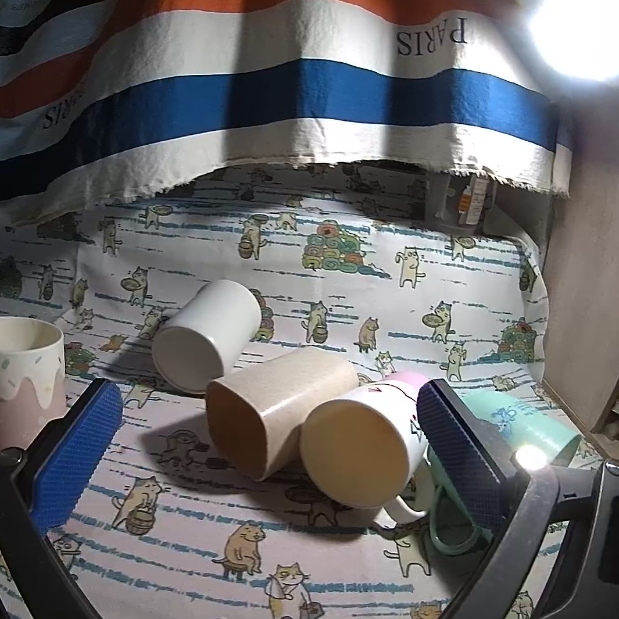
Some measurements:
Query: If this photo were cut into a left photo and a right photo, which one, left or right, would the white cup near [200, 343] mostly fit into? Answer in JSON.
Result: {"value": "left"}
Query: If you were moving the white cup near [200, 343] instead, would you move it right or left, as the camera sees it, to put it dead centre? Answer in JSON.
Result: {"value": "right"}
